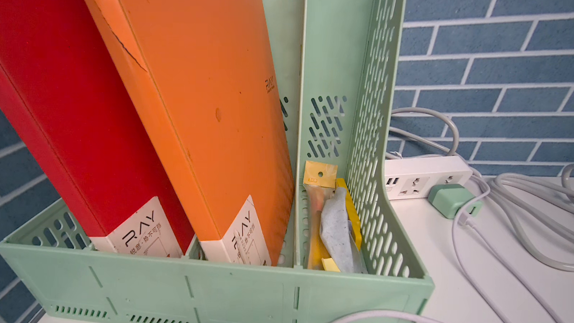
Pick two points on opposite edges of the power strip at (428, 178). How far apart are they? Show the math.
Physical span ≈ 4.9 cm
Edges: (427, 157), (429, 192)
Span in pixels = √((429 - 427)² + (192 - 157)²) = 35 px
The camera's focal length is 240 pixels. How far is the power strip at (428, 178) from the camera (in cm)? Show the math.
Distance = focal length × physical span / span in pixels = 240 × 4.9 / 35 = 33.6 cm
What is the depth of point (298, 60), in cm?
31.9
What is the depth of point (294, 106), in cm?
34.6
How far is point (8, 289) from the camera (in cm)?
26.2
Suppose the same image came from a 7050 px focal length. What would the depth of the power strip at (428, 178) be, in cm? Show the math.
Distance = focal length × physical span / span in pixels = 7050 × 4.9 / 35 = 987.0 cm
